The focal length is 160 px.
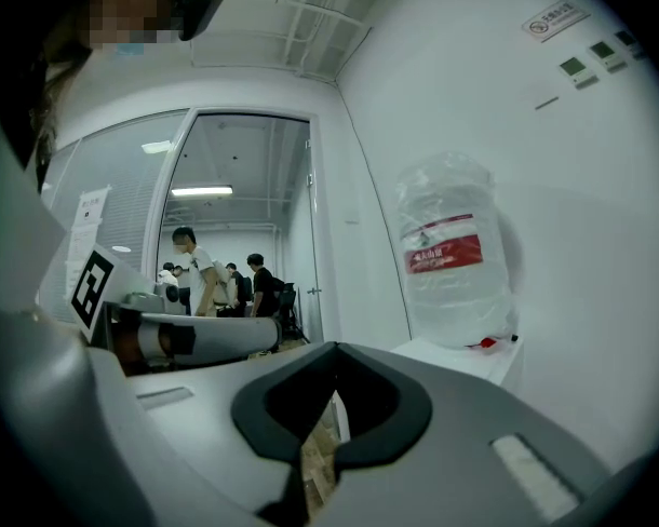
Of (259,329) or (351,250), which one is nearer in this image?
(259,329)

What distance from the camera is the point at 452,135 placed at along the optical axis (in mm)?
385

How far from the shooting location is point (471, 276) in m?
0.241

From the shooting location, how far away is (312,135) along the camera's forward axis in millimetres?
982

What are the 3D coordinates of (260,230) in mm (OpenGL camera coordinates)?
(-1797, 864, -4071)

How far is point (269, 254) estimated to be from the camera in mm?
4048

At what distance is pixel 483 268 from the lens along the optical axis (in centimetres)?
23.2

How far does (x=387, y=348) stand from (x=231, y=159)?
12.077 ft

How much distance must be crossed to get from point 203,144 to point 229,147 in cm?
47.8

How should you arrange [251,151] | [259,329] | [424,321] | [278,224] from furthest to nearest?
[278,224] → [251,151] → [424,321] → [259,329]

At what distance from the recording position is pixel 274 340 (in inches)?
4.08

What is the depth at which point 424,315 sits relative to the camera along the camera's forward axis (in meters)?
0.340

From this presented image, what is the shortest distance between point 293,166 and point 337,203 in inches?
96.17

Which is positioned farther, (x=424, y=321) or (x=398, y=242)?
(x=398, y=242)

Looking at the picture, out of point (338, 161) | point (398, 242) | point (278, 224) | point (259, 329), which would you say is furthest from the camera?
point (278, 224)

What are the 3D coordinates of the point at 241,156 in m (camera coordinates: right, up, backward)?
(-1.639, 1.986, -2.515)

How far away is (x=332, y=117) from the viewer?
104.8 centimetres

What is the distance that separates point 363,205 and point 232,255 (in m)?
3.928

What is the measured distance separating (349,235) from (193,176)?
12.368 feet

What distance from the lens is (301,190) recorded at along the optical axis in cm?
259.8

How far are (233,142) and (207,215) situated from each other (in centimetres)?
218.1

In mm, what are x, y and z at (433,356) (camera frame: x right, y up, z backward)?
(238, -215, -302)

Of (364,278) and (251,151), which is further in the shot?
(251,151)
